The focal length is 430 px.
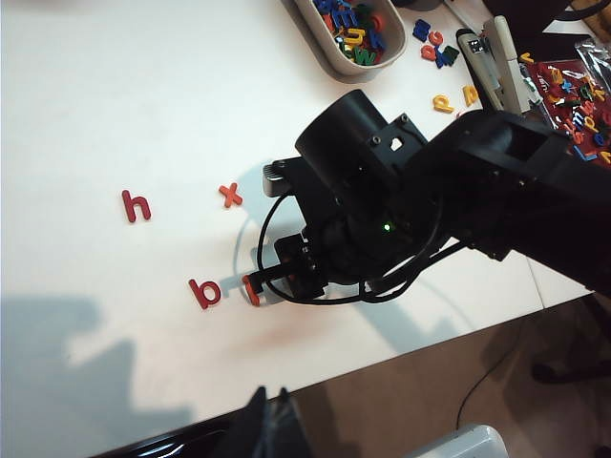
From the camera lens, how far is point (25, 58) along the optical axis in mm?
421

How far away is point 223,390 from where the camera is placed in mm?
409

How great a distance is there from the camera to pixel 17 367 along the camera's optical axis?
0.352m

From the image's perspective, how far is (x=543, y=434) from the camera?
150.2 cm

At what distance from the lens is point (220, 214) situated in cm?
45.6

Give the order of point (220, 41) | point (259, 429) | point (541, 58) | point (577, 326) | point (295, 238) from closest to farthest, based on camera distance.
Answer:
point (259, 429), point (295, 238), point (220, 41), point (541, 58), point (577, 326)

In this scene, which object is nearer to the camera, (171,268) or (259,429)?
(259,429)

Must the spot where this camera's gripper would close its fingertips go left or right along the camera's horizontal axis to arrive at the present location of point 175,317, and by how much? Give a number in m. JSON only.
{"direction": "left", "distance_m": 0.122}

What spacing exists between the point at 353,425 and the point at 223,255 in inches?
38.75

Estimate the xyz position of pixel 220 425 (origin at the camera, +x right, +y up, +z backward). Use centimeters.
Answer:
(-8.8, -18.2, -40.7)

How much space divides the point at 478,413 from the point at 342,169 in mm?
1413

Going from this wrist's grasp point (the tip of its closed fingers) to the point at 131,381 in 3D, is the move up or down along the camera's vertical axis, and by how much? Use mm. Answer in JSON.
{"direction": "down", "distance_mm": 95}

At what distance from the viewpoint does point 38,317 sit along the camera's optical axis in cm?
36.8

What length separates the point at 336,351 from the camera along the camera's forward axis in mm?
464

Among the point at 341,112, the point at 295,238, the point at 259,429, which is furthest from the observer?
the point at 295,238

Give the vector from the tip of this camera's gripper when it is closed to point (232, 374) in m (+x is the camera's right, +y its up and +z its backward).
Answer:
(-0.069, -0.101, -0.321)

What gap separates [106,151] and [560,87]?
718 mm

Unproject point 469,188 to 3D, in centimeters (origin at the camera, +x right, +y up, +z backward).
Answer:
(7.9, 2.1, -22.0)

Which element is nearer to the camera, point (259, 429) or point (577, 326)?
point (259, 429)

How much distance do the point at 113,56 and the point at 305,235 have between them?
0.944 feet

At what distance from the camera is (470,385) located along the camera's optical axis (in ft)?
4.727

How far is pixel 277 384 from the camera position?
430 mm

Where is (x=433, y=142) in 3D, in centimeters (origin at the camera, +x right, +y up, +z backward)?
(6.7, 4.9, -24.0)

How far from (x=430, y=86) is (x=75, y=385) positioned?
0.570 meters

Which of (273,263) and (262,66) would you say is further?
(262,66)

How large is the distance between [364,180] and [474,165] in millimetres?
76

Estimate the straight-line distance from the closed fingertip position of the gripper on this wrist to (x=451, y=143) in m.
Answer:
0.174
